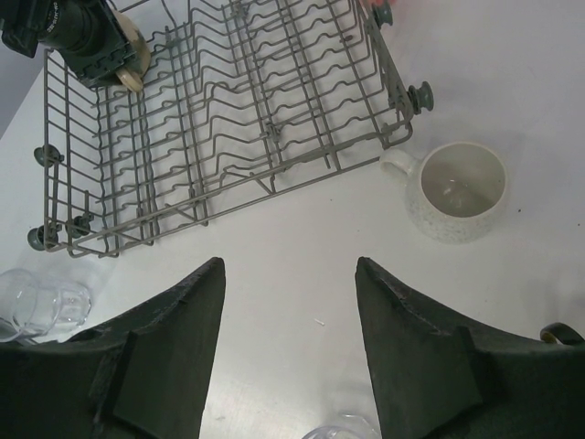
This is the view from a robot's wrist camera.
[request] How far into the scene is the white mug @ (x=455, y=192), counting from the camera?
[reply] 39.9 centimetres
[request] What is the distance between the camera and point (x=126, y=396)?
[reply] 6.1 centimetres
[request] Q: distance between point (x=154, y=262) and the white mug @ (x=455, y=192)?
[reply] 38.7 centimetres
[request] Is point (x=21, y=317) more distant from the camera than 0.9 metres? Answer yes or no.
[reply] no
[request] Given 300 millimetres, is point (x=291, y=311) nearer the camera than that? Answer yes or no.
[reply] no
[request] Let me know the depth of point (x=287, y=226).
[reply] 44.4 centimetres
